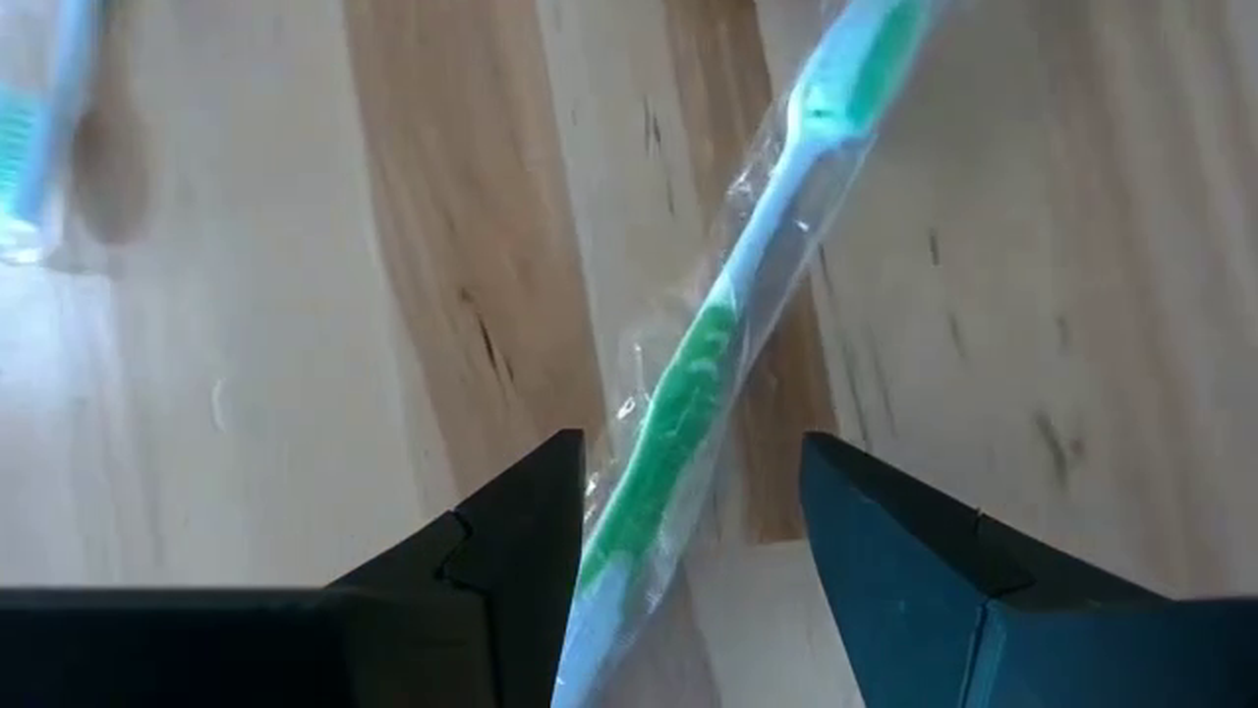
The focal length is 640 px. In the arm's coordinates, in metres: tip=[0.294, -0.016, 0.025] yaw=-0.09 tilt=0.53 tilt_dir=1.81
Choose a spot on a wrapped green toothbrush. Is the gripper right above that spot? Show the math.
Wrapped green toothbrush: at (732, 337)
Going straight down, the gripper lands at: (699, 468)
Gap right in the image: about 0.007 m
Gap up in the image: about 0.025 m
Image right, in the arm's axes = (cos(yaw), sin(yaw)) = (cos(-0.09), sin(-0.09)) = (0.996, -0.090)
Image up, in the arm's axes = (-sin(yaw), cos(yaw)) = (0.090, 0.996)
Move = gap right * image right + gap up * image up = 0.007 * (0.996, -0.090) + 0.025 * (0.090, 0.996) = (0.009, 0.024) m
Target = tip + move = (0.294, -0.016) + (0.009, 0.024) = (0.303, 0.008) m
Length of the move = sqrt(0.009^2 + 0.024^2) = 0.026 m
Lined up (within 0.02 m)? 0.026 >= 0.02, so no
